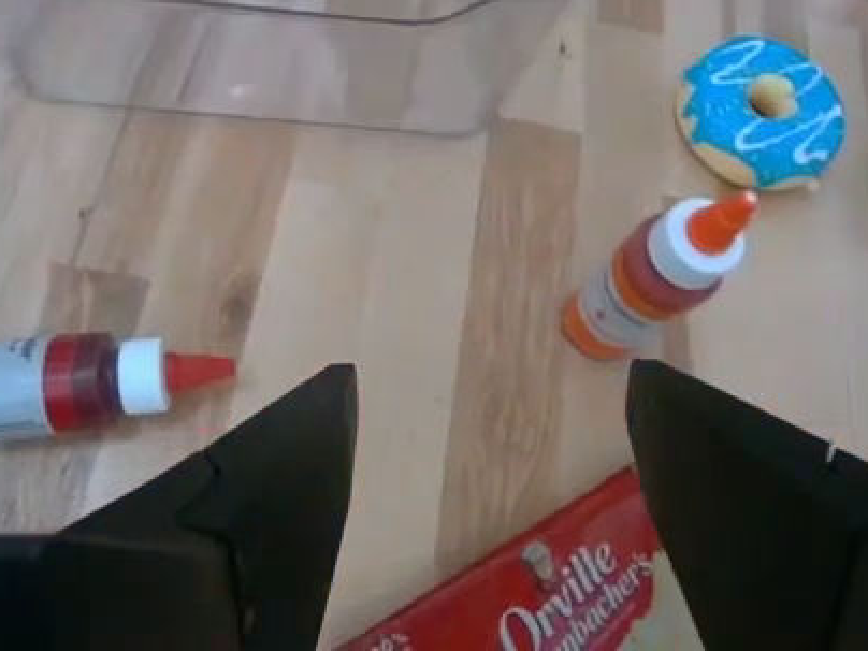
For the donut at column 761, row 112, is its width over 6 centimeters? Return a boolean.
=> True
What's the distance to the donut at column 761, row 112 from the camera position in cm? No need to be exact.
=> 35
